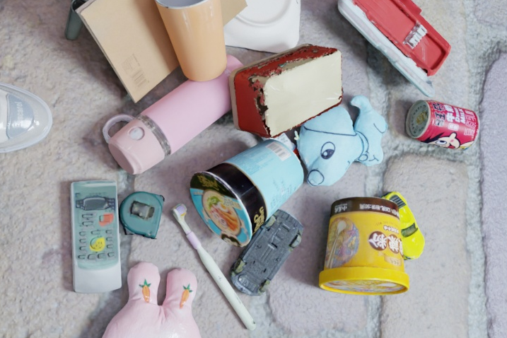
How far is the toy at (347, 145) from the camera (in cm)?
93.0
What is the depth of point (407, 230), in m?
0.936
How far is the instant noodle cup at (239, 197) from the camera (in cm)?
83.9
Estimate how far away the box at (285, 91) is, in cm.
86.1
